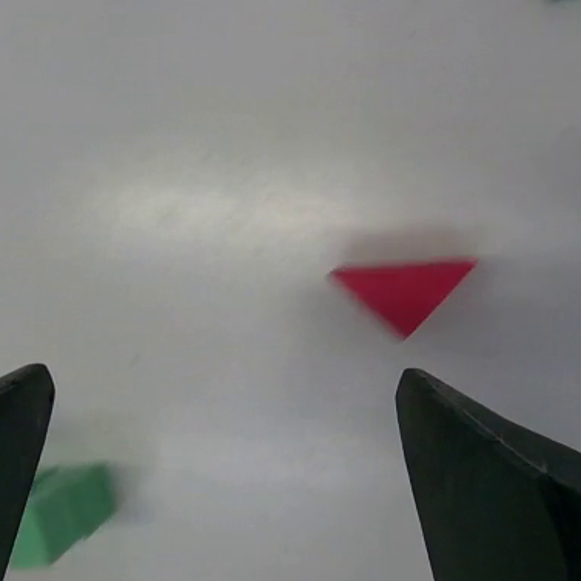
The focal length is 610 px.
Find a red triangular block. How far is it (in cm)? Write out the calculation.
Location: (404, 290)
Opposite edges: (403, 264), (408, 335)
Size in pixels = sqrt((408 - 403)**2 + (335 - 264)**2) = 71 px
Actual size ~ 2.9 cm
Depth = focal length * actual size / size in pixels = 610 * 2.9 / 71 = 24.9 cm
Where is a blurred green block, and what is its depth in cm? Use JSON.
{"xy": [63, 513], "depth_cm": 29.0}
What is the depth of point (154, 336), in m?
0.313
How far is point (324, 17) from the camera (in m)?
0.266
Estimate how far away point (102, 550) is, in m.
0.342
